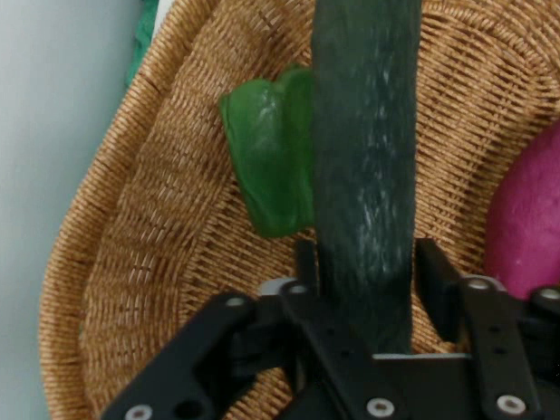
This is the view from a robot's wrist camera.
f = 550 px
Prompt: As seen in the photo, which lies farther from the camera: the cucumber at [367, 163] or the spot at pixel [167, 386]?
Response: The cucumber at [367, 163].

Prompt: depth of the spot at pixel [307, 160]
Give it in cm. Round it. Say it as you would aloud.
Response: Twenty-eight centimetres.

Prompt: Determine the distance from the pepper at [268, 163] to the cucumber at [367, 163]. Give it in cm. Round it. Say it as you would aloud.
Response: Twelve centimetres.

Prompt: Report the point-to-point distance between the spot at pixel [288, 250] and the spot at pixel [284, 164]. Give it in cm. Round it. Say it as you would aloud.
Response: Five centimetres.

